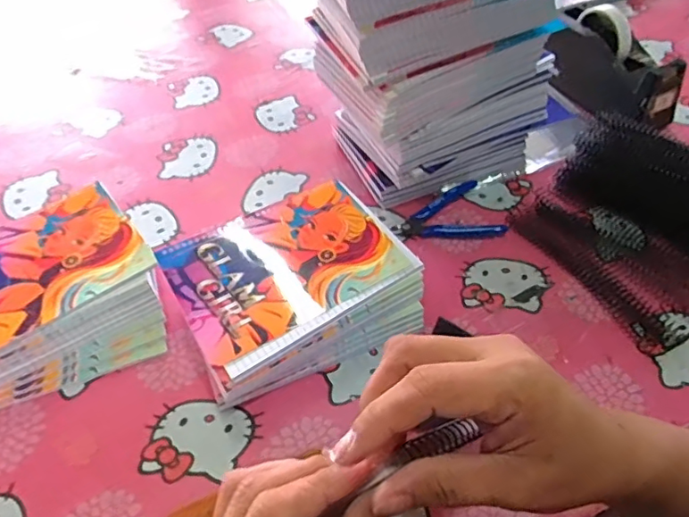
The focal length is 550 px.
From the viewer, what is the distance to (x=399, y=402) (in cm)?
19.6

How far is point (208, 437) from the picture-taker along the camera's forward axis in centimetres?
48.1

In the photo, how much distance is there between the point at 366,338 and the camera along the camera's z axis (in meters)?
0.514

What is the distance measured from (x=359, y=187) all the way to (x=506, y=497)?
0.487 metres

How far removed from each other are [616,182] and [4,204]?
0.708m

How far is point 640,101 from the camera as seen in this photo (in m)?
0.644

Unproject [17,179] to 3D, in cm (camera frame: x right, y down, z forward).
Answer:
(-39.9, -9.7, 72.3)

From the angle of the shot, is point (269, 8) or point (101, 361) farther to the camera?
point (269, 8)

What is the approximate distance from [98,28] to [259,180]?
0.566 m

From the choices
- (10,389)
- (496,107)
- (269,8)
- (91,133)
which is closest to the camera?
(10,389)

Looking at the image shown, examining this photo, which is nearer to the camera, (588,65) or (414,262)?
(414,262)

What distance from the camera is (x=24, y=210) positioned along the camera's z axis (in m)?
0.688

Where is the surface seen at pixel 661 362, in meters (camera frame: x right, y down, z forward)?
(0.293, 0.096, 0.482)

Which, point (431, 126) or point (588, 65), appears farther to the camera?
point (588, 65)

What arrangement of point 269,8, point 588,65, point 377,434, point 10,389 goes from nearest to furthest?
point 377,434 → point 10,389 → point 588,65 → point 269,8

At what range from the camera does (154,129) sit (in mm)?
777

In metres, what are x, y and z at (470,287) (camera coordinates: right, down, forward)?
(0.130, 0.030, 0.556)

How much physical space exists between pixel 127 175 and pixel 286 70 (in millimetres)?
297

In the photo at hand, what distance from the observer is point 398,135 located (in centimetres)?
55.3

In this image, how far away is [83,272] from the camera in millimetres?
536

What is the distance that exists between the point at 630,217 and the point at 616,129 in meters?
0.109

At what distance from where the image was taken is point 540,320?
1.716ft

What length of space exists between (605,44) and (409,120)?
335mm
